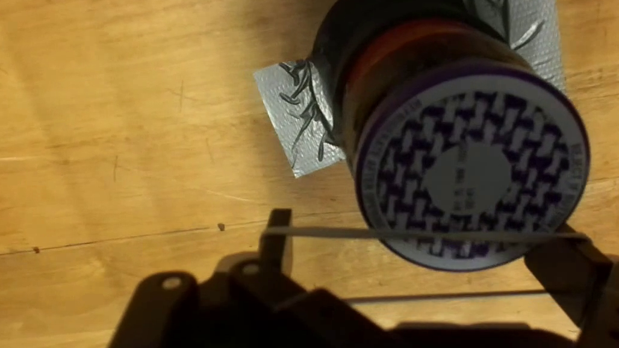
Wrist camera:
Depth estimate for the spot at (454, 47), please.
I'd say 13.3 cm.

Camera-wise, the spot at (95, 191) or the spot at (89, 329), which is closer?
The spot at (95, 191) sits closer.

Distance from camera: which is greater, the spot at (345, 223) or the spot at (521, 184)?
The farther one is the spot at (345, 223).

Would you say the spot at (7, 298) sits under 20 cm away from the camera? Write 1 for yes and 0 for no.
0

